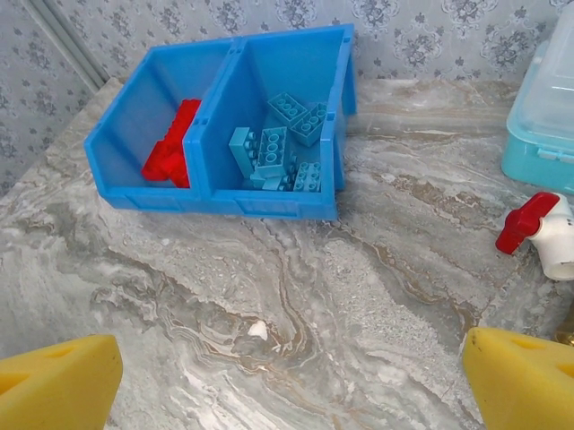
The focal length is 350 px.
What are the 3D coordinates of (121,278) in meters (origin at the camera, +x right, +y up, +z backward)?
(-0.209, -0.079, -0.436)

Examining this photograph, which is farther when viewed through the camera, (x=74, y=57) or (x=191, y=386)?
(x=74, y=57)

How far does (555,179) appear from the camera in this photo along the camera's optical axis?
35.3 cm

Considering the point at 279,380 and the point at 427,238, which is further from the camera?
the point at 427,238

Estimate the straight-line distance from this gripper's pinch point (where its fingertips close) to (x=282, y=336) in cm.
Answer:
27.0

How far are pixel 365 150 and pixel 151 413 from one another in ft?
1.267

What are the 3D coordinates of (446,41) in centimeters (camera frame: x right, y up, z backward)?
(21.8, 24.0, -47.8)

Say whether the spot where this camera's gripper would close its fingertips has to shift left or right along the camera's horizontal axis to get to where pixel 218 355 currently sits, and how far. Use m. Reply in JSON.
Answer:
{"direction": "left", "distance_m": 0.072}

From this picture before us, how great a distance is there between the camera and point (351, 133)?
0.487 meters

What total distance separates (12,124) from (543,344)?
818 millimetres

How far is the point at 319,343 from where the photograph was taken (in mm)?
337

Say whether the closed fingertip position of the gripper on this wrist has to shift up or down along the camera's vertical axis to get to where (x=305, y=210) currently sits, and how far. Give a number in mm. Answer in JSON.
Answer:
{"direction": "up", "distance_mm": 41}

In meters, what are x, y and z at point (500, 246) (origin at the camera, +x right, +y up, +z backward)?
(0.207, -0.031, -0.339)

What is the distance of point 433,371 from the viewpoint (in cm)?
30.1

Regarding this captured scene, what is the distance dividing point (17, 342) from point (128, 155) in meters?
0.266

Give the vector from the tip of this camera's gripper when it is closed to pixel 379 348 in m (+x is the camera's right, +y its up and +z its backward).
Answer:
(0.083, -0.087, -0.229)

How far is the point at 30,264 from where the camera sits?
1.591ft

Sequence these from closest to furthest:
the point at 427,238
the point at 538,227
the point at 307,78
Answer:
the point at 538,227
the point at 427,238
the point at 307,78

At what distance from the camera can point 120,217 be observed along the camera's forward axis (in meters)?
0.497

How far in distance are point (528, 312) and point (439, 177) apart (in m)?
0.170

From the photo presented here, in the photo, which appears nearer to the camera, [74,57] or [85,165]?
[85,165]

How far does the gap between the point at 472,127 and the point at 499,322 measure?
25.2 cm

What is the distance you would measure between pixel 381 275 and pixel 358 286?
2.7cm

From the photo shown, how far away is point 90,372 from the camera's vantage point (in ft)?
0.265

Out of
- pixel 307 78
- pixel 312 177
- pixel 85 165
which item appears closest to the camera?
pixel 312 177

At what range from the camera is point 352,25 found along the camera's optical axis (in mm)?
433

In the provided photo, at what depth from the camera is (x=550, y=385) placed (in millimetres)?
65
